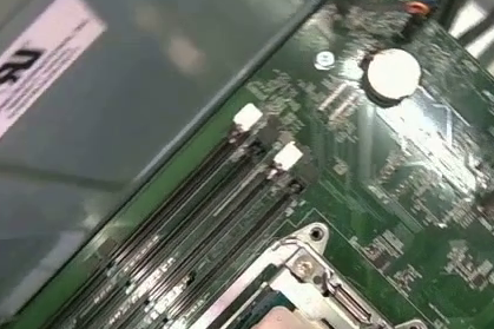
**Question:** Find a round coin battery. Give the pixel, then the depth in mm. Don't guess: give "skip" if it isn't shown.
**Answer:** (394, 71), 183 mm

